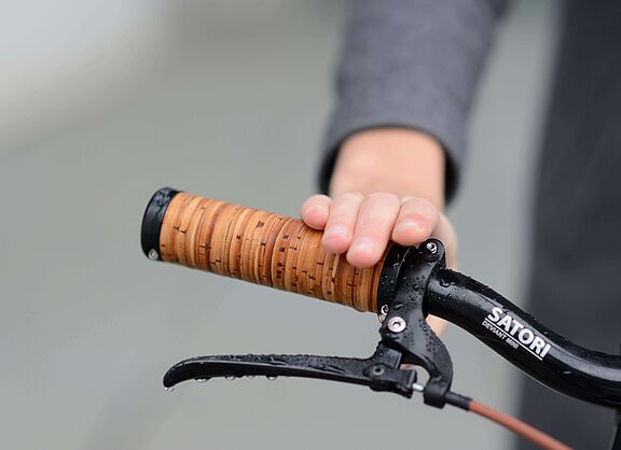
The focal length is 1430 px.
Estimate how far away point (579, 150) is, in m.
0.92
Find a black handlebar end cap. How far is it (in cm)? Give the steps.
Position in the image: (155, 222)
Edge pixels: (147, 256), (164, 187)
Size in the image = sqrt((164 - 147)^2 + (256 - 187)^2) = 71 px
Physical size ≈ 3.4 cm
Depth = focal length * physical size / size in the image = 1430 * 3.4 / 71 = 68.5 cm
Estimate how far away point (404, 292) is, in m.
0.64
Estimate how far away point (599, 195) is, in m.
0.89
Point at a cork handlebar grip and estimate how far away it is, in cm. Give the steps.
Position in the image: (256, 249)
Edge pixels: (146, 214), (385, 290)
Size in the image = sqrt((385 - 146)^2 + (290 - 214)^2) = 251 px
Physical size ≈ 12.0 cm
Depth = focal length * physical size / size in the image = 1430 * 12.0 / 251 = 68.4 cm
